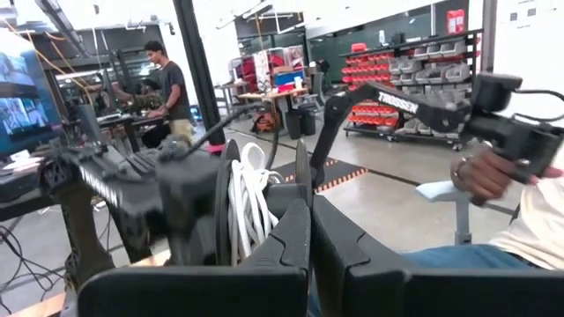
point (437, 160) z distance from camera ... 295.9 centimetres
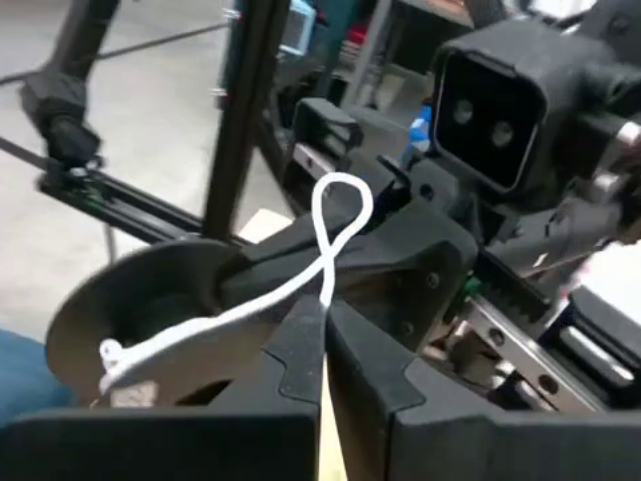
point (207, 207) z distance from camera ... 50.8 centimetres
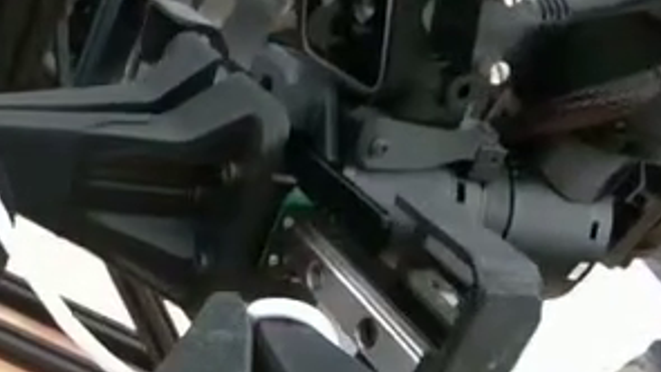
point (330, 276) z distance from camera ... 15.9 centimetres
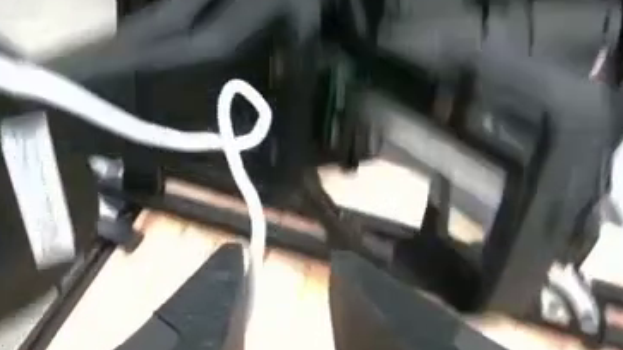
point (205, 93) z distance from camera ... 13.8 centimetres
